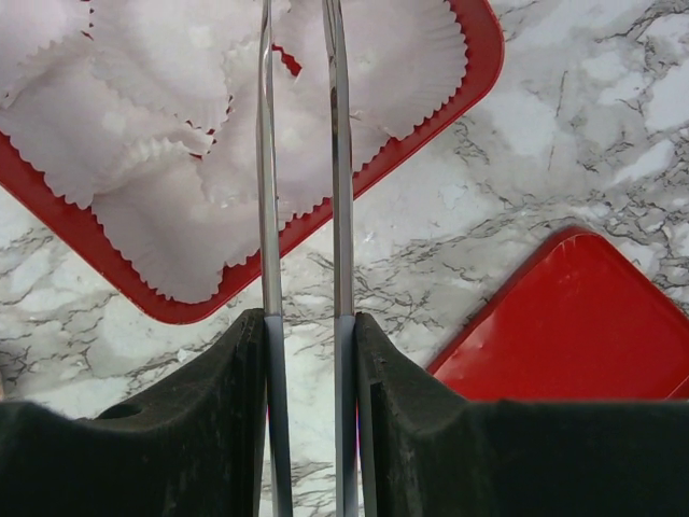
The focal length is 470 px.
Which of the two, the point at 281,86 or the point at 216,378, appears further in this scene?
the point at 281,86

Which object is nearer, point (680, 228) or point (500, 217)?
point (500, 217)

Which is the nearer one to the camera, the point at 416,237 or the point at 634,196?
the point at 416,237

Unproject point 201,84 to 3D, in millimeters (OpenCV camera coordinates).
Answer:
(-63, -76, 203)

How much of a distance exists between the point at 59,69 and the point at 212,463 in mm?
201

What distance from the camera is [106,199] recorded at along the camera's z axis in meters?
0.214

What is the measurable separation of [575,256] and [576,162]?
2.28 inches

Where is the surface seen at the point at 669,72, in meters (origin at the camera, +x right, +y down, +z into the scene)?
(0.182, -0.104, 0.266)

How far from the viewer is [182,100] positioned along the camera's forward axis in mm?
202

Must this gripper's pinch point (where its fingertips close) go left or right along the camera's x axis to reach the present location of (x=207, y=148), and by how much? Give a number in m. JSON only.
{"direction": "left", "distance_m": 0.052}

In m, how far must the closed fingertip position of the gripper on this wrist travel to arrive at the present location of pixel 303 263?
0.114

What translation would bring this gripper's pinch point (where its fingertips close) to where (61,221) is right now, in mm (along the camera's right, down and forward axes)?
(-102, -34, 32)

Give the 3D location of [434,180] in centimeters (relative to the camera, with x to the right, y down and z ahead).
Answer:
(4.9, -4.3, 26.0)

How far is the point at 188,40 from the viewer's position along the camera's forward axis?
198mm

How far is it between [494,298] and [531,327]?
35 millimetres

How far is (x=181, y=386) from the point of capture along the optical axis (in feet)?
0.281

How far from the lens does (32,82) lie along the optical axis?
0.195 m

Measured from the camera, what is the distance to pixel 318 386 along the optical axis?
0.293m

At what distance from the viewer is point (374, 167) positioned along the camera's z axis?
0.210 m

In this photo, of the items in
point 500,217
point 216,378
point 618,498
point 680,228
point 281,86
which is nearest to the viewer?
point 618,498

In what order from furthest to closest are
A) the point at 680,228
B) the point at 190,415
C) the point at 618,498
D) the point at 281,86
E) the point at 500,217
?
the point at 680,228
the point at 500,217
the point at 281,86
the point at 190,415
the point at 618,498

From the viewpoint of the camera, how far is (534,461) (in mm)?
32

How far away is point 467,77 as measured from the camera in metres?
0.211

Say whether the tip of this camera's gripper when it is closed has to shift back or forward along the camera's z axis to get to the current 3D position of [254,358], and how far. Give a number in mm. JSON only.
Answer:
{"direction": "back", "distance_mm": 44}

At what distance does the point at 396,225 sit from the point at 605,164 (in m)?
0.130

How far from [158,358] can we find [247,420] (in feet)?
0.635

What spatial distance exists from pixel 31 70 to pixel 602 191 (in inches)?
11.91
